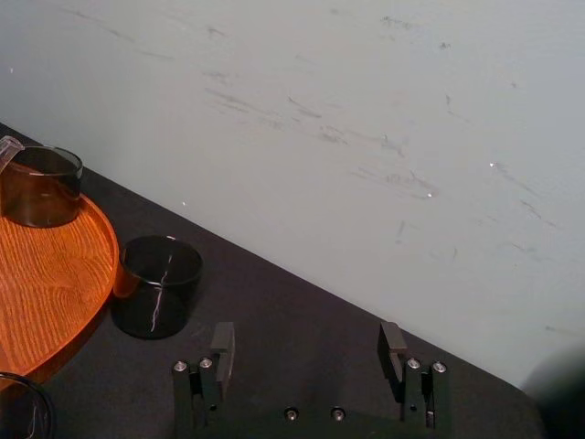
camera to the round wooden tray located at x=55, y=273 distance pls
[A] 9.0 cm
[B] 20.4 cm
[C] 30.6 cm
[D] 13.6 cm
C
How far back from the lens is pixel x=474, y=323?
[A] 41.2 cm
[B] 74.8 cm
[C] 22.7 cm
A
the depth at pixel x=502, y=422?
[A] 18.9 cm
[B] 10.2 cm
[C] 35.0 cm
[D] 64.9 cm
C
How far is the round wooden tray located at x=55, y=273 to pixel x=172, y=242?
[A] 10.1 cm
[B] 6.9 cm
A
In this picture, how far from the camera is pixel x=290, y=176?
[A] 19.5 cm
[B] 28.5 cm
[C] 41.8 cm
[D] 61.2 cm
C
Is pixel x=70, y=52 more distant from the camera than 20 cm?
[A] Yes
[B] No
A
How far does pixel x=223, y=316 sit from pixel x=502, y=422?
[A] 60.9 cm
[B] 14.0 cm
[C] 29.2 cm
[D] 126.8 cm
C
